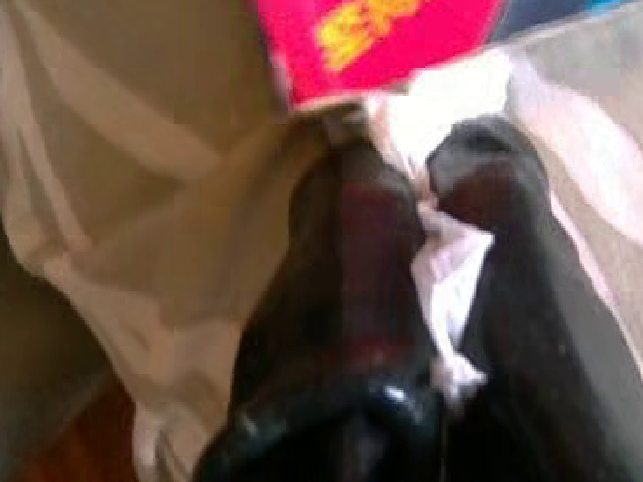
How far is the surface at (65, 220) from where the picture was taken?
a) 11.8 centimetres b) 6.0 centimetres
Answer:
a
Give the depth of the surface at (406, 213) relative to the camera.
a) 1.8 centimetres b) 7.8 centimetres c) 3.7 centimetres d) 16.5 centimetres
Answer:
b
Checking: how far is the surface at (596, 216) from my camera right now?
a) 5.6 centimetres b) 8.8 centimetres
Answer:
b
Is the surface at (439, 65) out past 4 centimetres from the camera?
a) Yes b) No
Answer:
a
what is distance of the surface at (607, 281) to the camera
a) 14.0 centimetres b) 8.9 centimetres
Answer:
b
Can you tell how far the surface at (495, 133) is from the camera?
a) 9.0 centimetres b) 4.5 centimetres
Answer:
a
